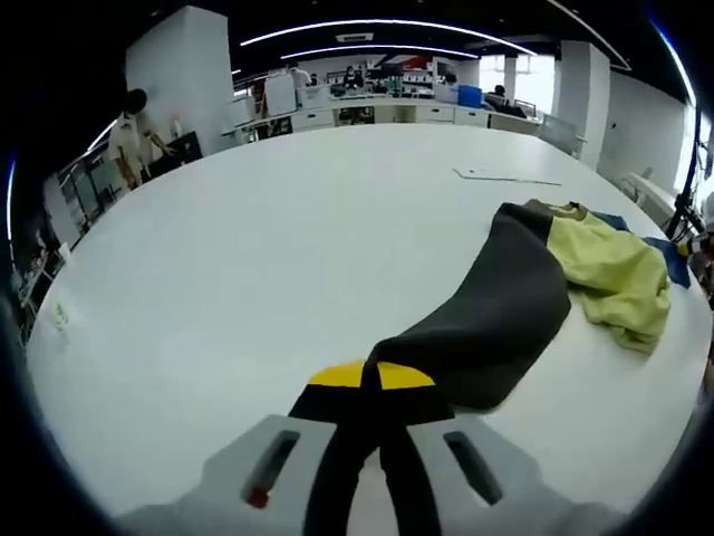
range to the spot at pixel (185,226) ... 33.6cm
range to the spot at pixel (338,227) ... 28.3cm
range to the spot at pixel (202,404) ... 12.4cm
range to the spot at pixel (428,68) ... 438.1cm
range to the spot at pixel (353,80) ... 429.2cm
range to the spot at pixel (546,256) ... 19.1cm
